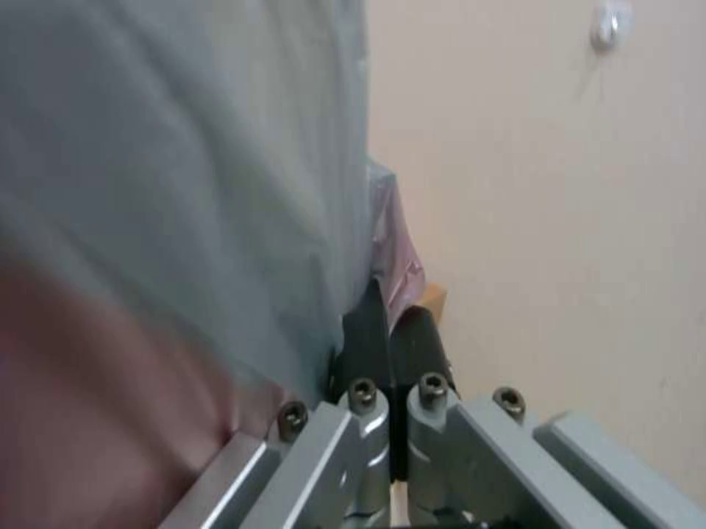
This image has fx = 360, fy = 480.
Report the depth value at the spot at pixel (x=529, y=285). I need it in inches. approximately 24.6 in
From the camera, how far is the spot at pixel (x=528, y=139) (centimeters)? approximately 61.6 cm
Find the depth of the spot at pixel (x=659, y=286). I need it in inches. approximately 21.9 in
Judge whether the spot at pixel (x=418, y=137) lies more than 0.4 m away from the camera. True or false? true
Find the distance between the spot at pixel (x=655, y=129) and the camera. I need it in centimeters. approximately 55.1 cm
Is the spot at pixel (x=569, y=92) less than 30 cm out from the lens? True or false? false
